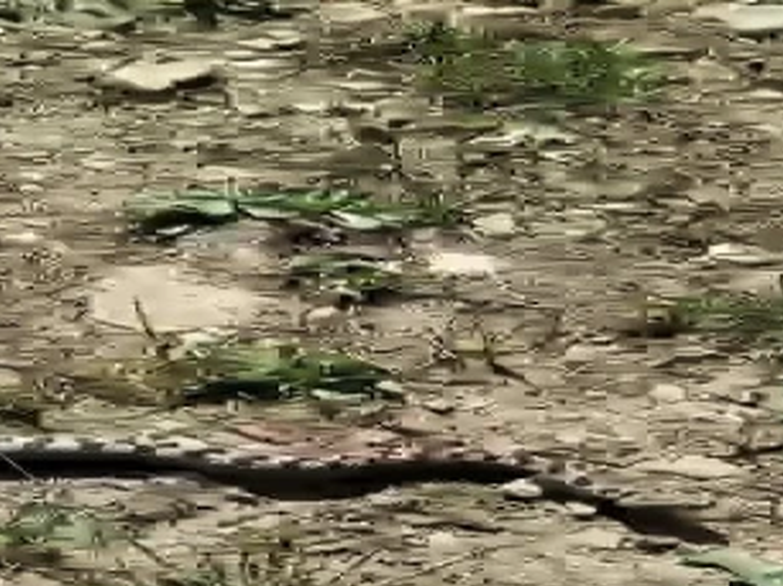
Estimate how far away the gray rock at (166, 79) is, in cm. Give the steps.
Edges: (97, 79), (220, 76)
Physical size ≈ 27.1 cm
Size in pixels = √((220 - 97)² + (79 - 76)²) = 123 px
Focal length ≈ 2990 px
Distance = focal length · physical size / size in pixels = 2990 · 27.1 / 123 = 658.8 cm
